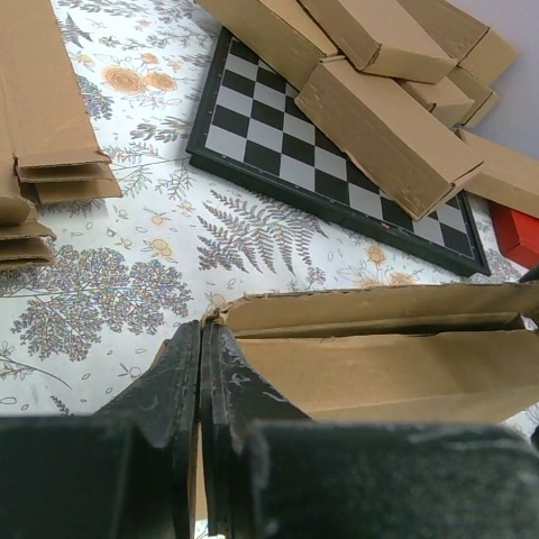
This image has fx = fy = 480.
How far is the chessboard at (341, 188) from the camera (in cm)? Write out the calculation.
Real size ≈ 31.4 cm
Edge pixels: (204, 93), (468, 275)
Size in the image = √((468 - 204)² + (275 - 93)²) = 321 px
Depth = focal length × real size / size in the image = 480 × 31.4 / 321 = 47.0 cm
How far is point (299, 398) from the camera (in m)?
0.166
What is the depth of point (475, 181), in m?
0.528
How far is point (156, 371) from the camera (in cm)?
10.3
